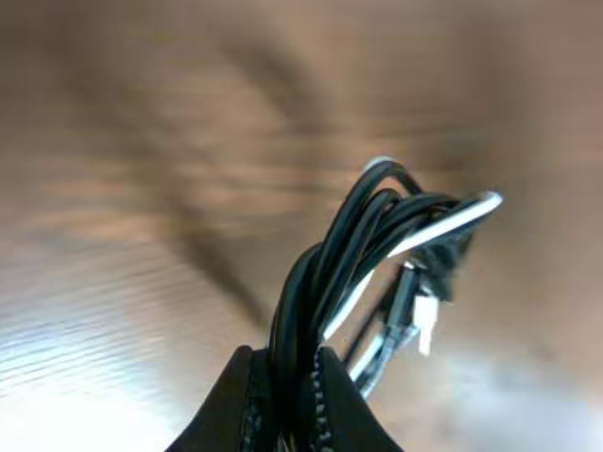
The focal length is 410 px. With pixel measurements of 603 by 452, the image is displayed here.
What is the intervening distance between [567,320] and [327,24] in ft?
1.410

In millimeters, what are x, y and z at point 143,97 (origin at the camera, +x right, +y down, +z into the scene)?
(-78, -64, 198)

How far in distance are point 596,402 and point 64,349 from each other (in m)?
0.621

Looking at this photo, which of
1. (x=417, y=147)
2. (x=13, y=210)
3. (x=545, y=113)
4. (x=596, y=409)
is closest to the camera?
(x=13, y=210)

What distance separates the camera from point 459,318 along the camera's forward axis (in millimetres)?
355

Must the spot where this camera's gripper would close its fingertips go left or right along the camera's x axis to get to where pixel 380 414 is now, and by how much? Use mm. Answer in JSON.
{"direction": "right", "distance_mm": 62}

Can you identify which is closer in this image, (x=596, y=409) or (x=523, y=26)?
(x=523, y=26)

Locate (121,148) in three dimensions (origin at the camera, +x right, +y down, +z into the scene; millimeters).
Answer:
(-87, -37, 194)

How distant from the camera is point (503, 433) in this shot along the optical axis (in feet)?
1.335

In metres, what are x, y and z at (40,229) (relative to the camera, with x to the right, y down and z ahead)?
(-0.116, 0.001, 0.176)

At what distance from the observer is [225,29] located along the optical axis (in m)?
0.221

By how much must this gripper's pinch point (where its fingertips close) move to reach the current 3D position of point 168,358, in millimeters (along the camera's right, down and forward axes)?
(-66, 36, 117)

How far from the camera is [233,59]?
22.4 cm

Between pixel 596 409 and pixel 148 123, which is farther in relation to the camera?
pixel 596 409

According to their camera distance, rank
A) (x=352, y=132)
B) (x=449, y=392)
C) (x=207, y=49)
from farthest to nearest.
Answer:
1. (x=449, y=392)
2. (x=352, y=132)
3. (x=207, y=49)

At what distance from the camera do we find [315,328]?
0.087m

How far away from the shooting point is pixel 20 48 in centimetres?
16.8

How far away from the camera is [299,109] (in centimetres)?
25.1

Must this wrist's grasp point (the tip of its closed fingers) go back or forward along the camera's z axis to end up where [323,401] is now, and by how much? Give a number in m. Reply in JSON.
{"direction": "back", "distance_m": 0.026}

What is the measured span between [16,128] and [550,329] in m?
0.510

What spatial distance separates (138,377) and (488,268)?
0.308m

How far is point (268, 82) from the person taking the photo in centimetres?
23.7

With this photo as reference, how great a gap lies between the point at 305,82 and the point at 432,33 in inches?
5.19

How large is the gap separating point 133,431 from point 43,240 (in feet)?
0.347

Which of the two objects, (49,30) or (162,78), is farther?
(162,78)

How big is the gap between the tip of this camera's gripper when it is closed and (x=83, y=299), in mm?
134

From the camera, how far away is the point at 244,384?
7.3 cm
